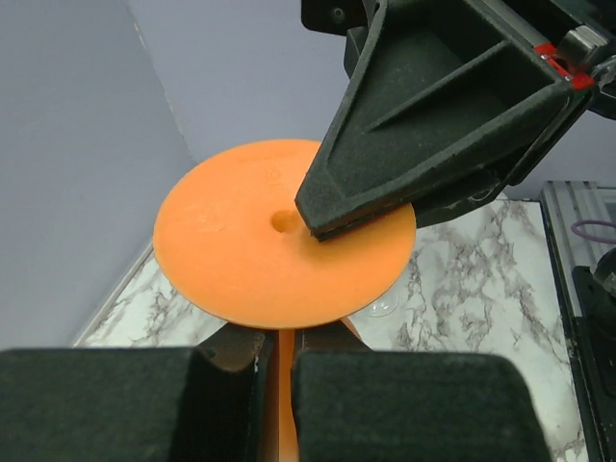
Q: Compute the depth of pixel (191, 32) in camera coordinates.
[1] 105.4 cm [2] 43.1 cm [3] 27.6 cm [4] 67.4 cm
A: [4] 67.4 cm
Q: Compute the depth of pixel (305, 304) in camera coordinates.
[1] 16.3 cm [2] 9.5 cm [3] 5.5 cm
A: [2] 9.5 cm
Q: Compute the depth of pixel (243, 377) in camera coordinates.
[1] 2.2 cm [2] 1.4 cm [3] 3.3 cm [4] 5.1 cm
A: [4] 5.1 cm
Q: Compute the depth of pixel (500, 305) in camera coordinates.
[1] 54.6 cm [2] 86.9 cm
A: [1] 54.6 cm
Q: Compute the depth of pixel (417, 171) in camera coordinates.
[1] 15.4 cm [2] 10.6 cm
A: [2] 10.6 cm
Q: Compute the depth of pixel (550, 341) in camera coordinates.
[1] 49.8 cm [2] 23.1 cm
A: [1] 49.8 cm
